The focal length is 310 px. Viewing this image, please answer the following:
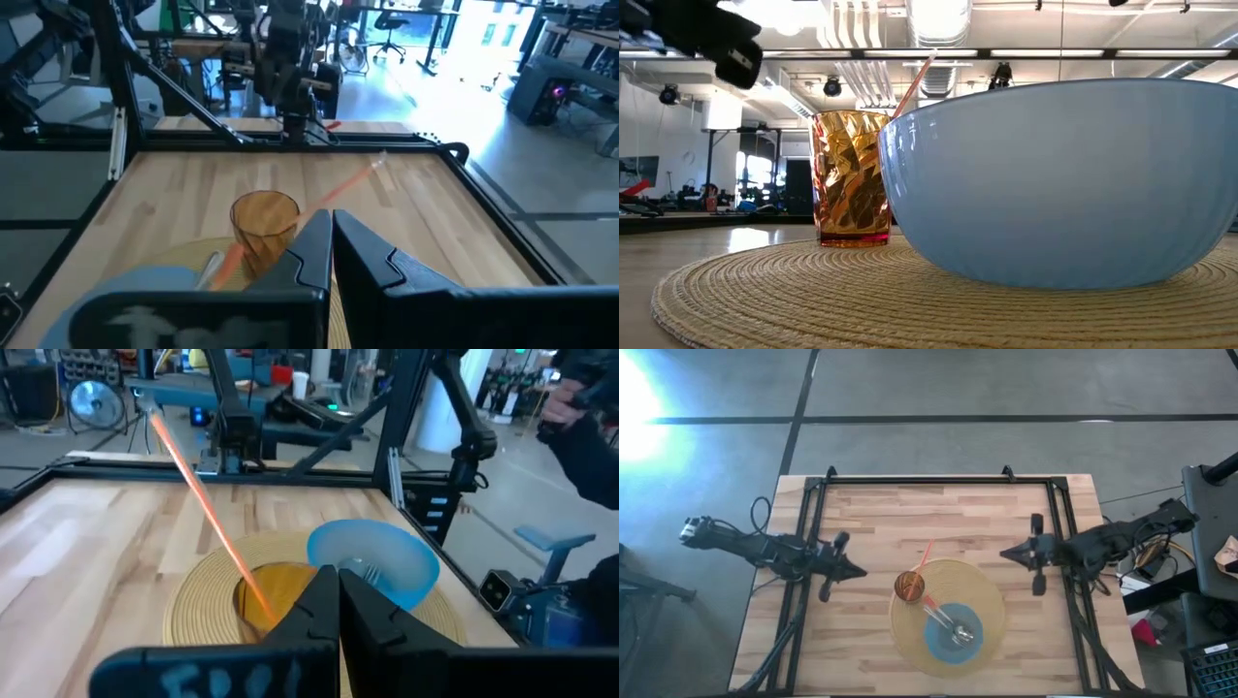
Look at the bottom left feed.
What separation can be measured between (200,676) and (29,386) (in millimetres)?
4899

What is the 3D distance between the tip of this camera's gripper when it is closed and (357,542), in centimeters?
38.5

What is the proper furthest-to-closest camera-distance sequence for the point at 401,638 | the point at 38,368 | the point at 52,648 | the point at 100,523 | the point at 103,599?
the point at 38,368
the point at 100,523
the point at 103,599
the point at 52,648
the point at 401,638

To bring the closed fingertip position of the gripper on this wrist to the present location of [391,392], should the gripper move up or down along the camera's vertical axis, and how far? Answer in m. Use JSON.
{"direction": "up", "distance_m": 0.331}

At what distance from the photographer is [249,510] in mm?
701

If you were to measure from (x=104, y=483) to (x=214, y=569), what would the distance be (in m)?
0.487

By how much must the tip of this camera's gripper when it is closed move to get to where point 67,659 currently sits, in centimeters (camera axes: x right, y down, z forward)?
(-29.3, 13.5, 24.8)

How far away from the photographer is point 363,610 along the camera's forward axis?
0.246ft

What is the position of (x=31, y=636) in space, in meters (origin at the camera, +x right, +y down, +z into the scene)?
(-0.344, 0.135, 0.380)

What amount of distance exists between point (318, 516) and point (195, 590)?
340 millimetres

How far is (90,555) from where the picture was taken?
0.529 m

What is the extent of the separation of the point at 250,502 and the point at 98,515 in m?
0.313

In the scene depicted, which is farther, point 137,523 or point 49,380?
point 49,380

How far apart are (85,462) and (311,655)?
0.998 metres

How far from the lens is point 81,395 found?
10.721 feet

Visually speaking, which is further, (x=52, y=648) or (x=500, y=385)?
(x=500, y=385)

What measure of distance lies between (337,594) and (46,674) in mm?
417

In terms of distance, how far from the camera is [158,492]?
30.09 inches

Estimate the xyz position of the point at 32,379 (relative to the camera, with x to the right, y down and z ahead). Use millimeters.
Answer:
(-3096, -1619, 3435)

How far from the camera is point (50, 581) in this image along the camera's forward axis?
0.462 meters

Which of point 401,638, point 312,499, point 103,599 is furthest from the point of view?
point 312,499

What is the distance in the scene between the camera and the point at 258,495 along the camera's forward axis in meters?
0.773

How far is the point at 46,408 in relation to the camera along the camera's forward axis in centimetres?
358.0

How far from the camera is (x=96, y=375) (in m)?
3.349

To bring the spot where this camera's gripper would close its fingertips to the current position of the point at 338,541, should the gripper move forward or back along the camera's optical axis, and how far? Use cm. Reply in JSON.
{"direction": "forward", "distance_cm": 36.8}

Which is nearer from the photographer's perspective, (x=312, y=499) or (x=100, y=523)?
(x=100, y=523)

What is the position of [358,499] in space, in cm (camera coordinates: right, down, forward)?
(12.5, -7.0, 82.9)
